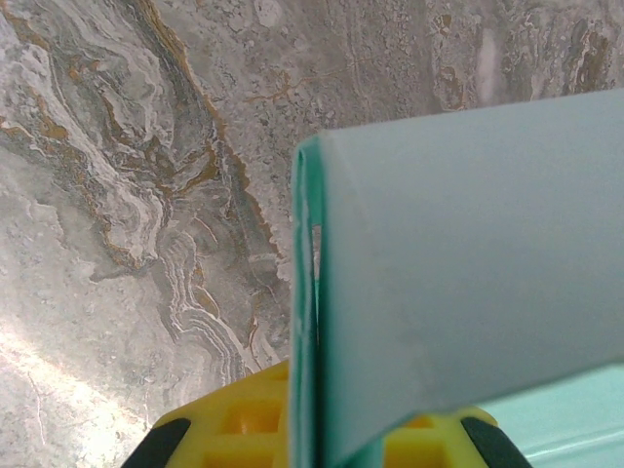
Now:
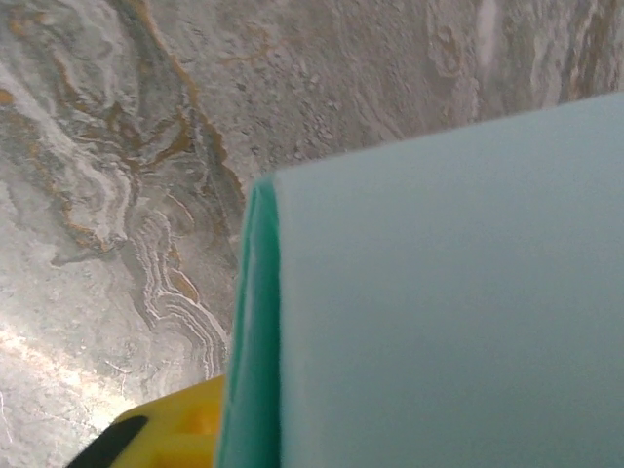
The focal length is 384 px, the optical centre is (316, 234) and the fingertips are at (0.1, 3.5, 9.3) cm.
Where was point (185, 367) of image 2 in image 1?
[204, 377]
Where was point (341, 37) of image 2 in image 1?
[354, 78]
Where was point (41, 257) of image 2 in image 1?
[81, 274]
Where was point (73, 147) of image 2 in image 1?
[115, 175]
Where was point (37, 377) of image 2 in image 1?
[71, 384]
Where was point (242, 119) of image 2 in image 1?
[263, 150]
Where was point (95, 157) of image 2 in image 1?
[133, 184]
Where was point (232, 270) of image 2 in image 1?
[250, 288]
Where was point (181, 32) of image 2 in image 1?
[213, 75]
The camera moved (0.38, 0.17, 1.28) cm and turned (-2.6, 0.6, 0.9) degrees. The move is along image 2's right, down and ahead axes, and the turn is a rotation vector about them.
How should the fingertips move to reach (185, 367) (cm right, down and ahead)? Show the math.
Same point in image 1: (204, 377)
Lens distortion: small
Corrected for the turn = (204, 377) rotated by (2.6, -0.6, -0.9) degrees = (204, 360)
Parallax in x = 204 - 185 = 19 px
Pixels from centre = 204 - 316 = -112 px
Depth = (focal length × move right - pixels from centre × move ahead) / parallax = (384 × 0.38 - (-112) × 1.28) / 19 = (145.92 - (-143.36)) / 19 = 289.28 / 19 = 15.2 cm
Right of the camera = (x - centre x) × depth / focal length = (185 - 316) × 15.2 / 384 = -5.2 cm
Down from the camera = (y - centre y) × depth / focal length = (367 - 234) × 15.2 / 384 = 5.3 cm
From the fingertips = (right, down, depth) - fingertips = (-5.2, 5.3, 15.2) - (0.1, 3.5, 9.3) = (-5.3, 1.8, 5.9) cm
Is that point where the fingertips would close? no
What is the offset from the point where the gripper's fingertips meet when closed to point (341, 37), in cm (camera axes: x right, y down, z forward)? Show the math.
Same point in image 1: (354, 78)
Lens distortion: small
Corrected for the turn = (354, 78) rotated by (2.6, -0.6, -0.9) degrees = (348, 57)
Parallax in y = 57 - 37 = 20 px
Pixels from centre = 57 - 234 = -177 px
Depth = (focal length × move down - pixels from centre × move ahead) / parallax = (384 × 0.17 - (-177) × 1.28) / 20 = (65.28 - (-226.56)) / 20 = 291.84 / 20 = 14.6 cm
Right of the camera = (x - centre x) × depth / focal length = (341 - 316) × 14.6 / 384 = 1.0 cm
Down from the camera = (y - centre y) × depth / focal length = (37 - 234) × 14.6 / 384 = -7.5 cm
From the fingertips = (right, down, depth) - fingertips = (1.0, -7.5, 14.6) - (0.1, 3.5, 9.3) = (0.9, -11.0, 5.3) cm
Is that point where the fingertips would close? no
